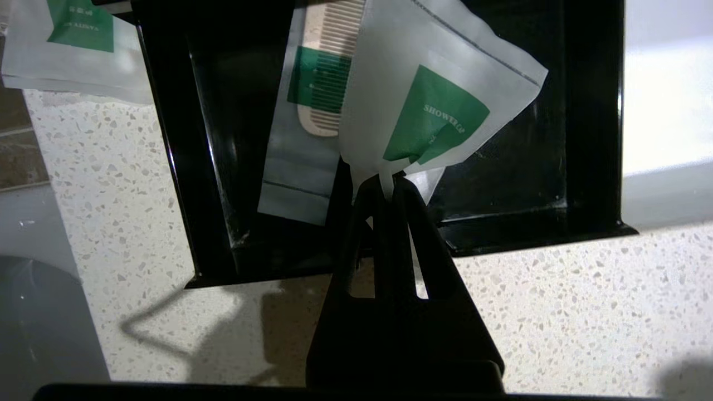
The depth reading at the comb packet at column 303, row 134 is 19.4 cm.
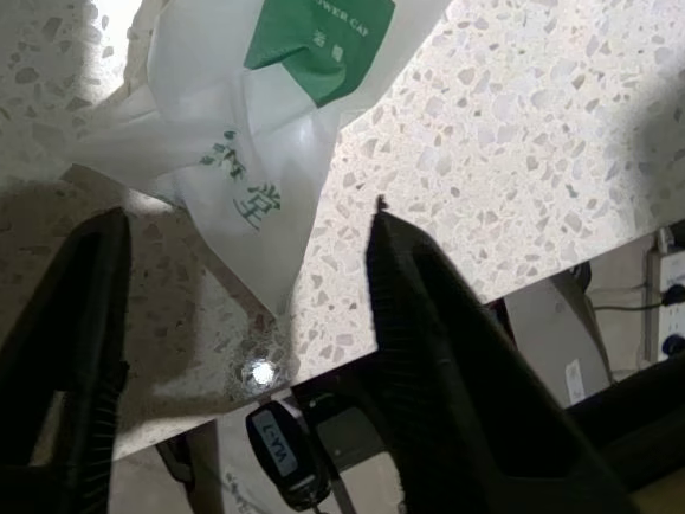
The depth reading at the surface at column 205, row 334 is 18.8 cm.
